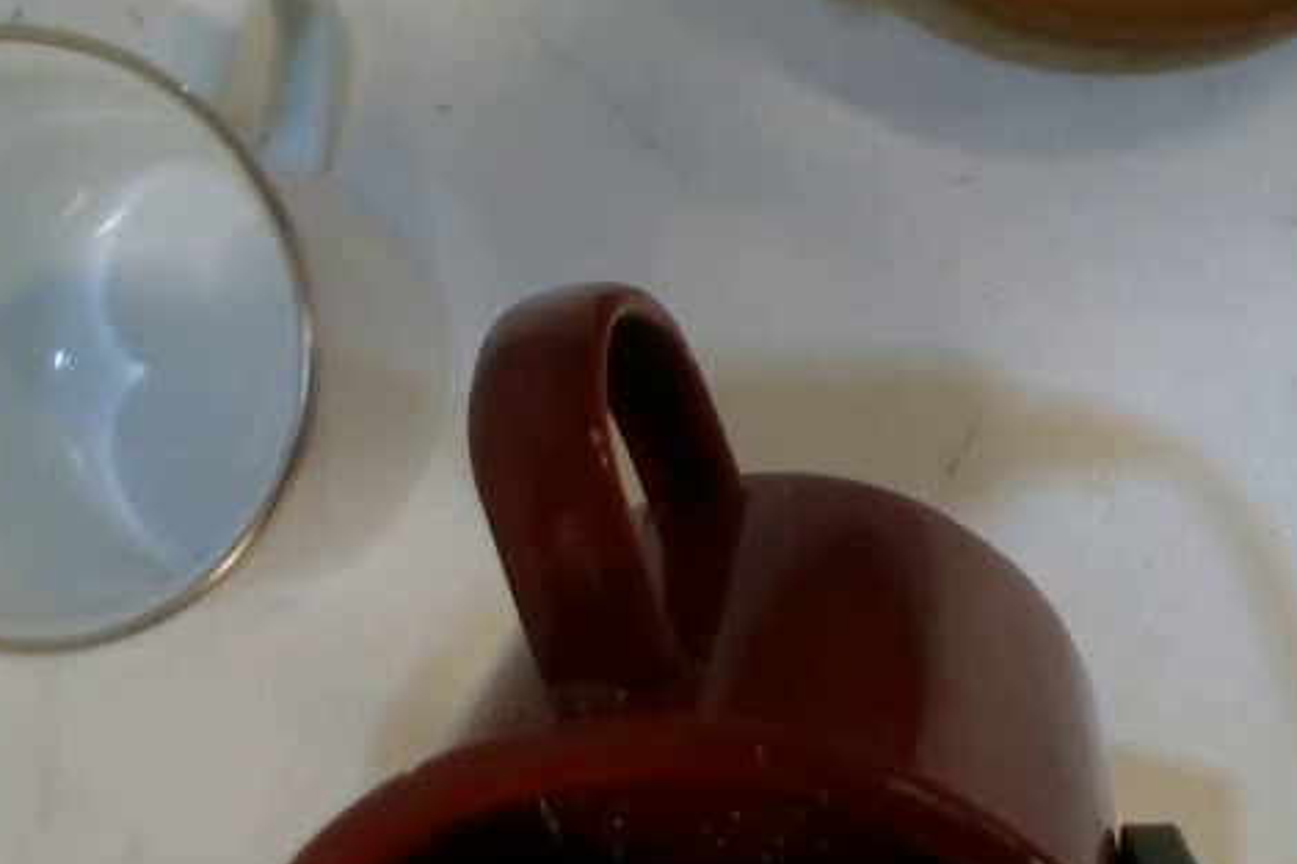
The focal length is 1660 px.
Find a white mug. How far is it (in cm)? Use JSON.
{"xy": [92, 329], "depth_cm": 31.7}
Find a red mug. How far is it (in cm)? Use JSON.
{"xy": [834, 774], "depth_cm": 12.3}
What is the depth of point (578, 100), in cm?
30.7
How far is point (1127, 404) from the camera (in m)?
0.302
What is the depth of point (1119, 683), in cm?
30.7
